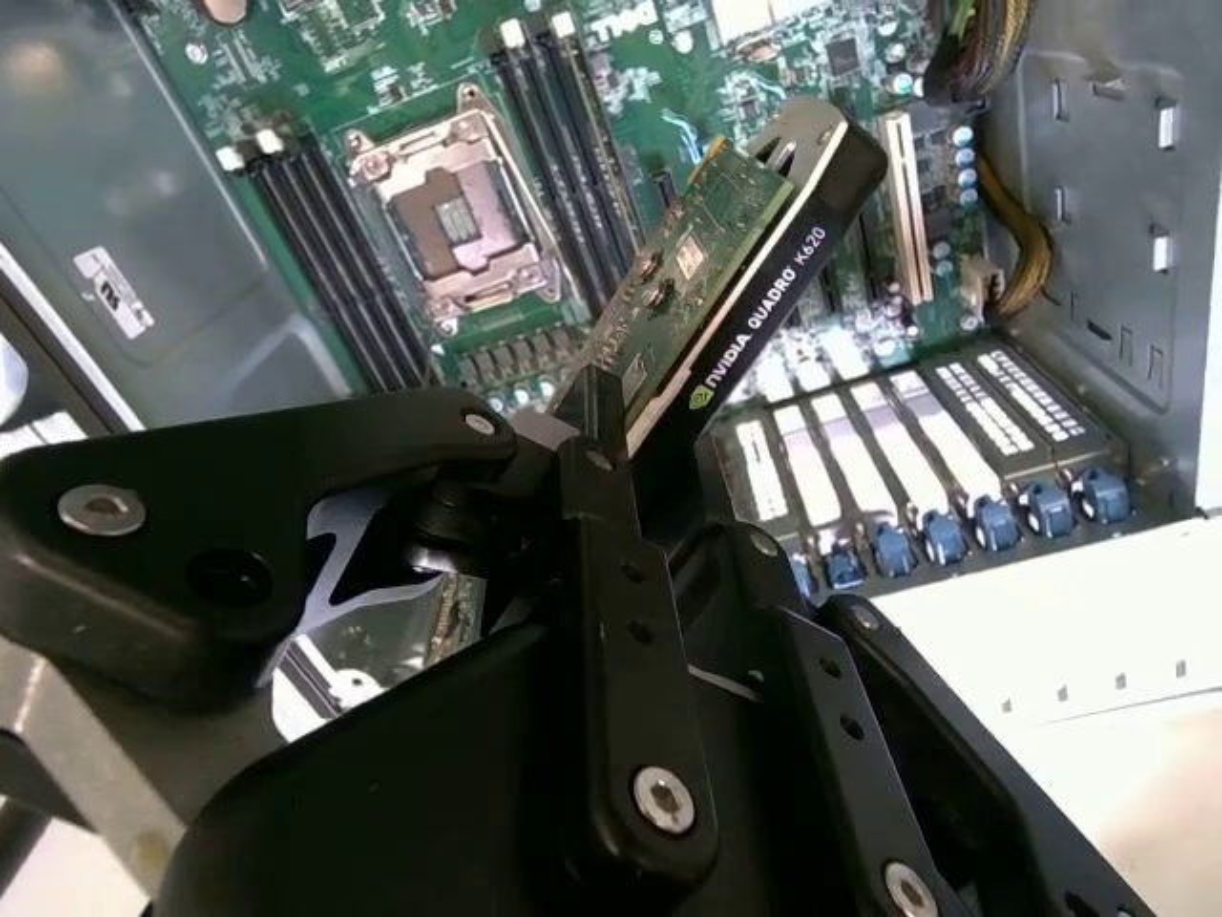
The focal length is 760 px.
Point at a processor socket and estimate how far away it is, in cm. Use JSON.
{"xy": [447, 180], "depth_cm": 33.9}
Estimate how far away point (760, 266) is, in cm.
12.9
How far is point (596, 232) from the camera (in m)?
0.350
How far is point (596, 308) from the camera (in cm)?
37.3
